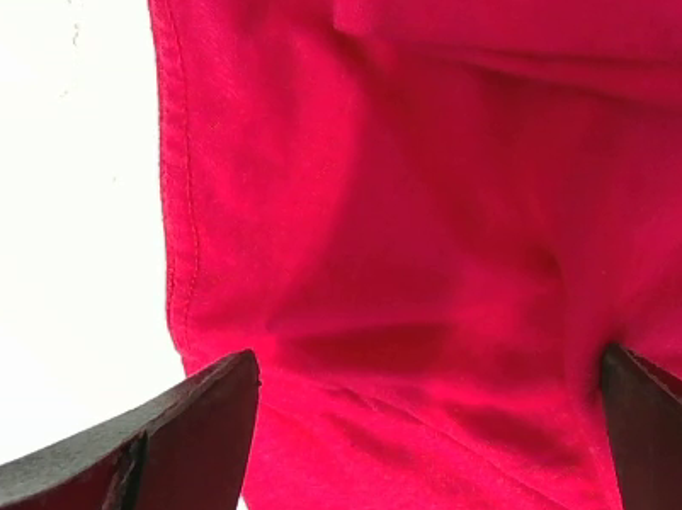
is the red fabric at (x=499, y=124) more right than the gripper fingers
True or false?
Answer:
True.
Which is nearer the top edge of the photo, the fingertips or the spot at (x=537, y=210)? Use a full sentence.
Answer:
The spot at (x=537, y=210) is nearer the top of the photo than the fingertips.
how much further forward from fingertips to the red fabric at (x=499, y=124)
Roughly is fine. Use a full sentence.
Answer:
Measured along the approach axis, the fingertips are short of the red fabric at (x=499, y=124) by 3 cm.
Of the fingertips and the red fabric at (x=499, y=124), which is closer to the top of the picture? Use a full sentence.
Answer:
The red fabric at (x=499, y=124) is closer to the top edge than the fingertips.
